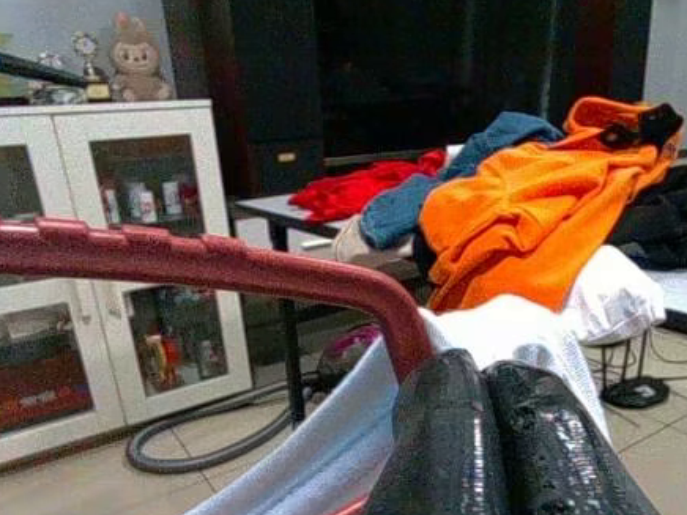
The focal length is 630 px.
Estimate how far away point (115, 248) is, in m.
0.126
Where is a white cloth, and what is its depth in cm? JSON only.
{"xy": [613, 303], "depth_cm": 60.5}
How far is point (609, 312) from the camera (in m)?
0.608
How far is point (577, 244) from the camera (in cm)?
64.3
